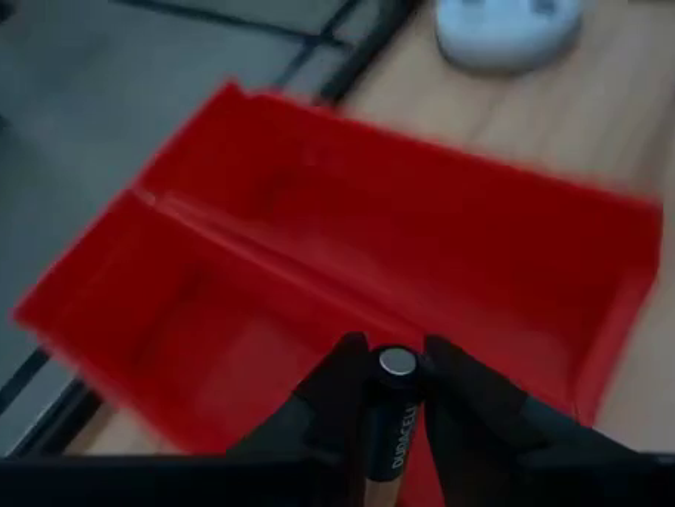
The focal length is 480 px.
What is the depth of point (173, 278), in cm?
33.9
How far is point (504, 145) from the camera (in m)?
0.374
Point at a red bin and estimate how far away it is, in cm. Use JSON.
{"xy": [306, 228], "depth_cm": 37.1}
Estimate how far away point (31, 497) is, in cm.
3.4
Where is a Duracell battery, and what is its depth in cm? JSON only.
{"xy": [395, 396], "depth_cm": 9.4}
